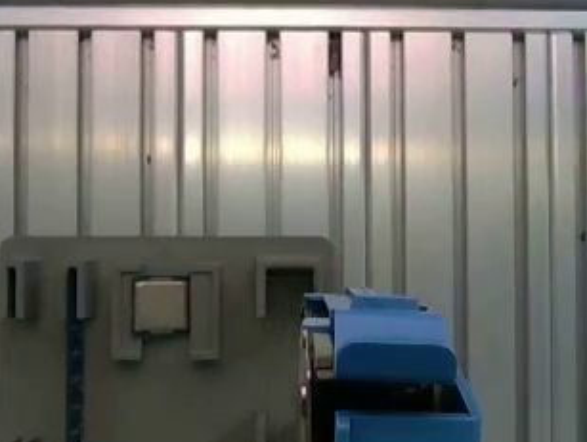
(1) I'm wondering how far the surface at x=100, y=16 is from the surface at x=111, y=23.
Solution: 1 cm
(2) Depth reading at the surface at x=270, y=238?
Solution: 48 cm
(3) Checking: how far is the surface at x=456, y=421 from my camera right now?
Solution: 11 cm
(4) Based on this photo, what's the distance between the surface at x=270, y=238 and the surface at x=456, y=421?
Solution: 37 cm
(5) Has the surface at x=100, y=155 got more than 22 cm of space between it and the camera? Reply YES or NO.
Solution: YES
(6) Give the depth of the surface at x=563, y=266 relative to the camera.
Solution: 49 cm
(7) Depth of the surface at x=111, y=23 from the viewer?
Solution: 49 cm
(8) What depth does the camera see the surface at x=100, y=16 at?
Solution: 49 cm
